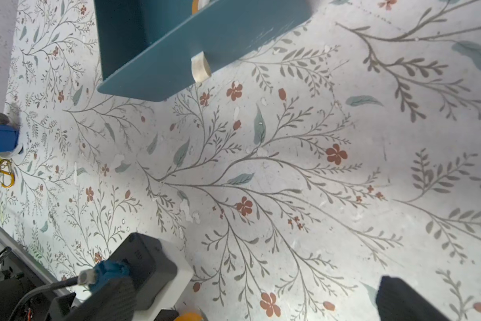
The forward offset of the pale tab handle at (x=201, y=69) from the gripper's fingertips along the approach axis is 155 mm.
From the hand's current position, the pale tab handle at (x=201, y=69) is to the left.
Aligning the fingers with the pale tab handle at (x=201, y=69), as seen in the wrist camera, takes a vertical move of 41 mm up.
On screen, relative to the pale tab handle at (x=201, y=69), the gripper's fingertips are lower.
